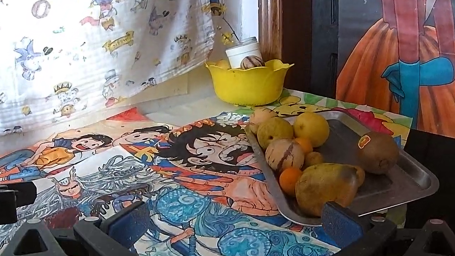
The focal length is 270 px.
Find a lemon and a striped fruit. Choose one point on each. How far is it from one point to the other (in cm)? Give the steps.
Lemon: pixel (311, 128), depth ≈ 37.3 cm
Striped fruit: pixel (252, 62), depth ≈ 55.8 cm
Offset across the image ≈ 16.8 cm
Depth offset = 55.8 - 37.3 = 18.5 cm
Straight-line distance = sqrt(offset across the image^2 + depth offset^2) = sqrt(16.8^2 + 18.5^2) = 25.0 cm
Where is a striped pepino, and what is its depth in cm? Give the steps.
Location: (284, 155)
Opposite edges: (265, 158), (303, 151)
Size in pixels = sqrt((303 - 265)^2 + (158 - 151)^2) = 39 px
Physical size ≈ 4.8 cm
Distance = focal length * physical size / size in pixels = 270 * 4.8 / 39 = 33.2 cm
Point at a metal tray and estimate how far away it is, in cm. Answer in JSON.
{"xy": [407, 175], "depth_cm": 29.0}
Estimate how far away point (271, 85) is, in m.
0.604
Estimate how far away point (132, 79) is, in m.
0.532
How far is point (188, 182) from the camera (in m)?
0.318
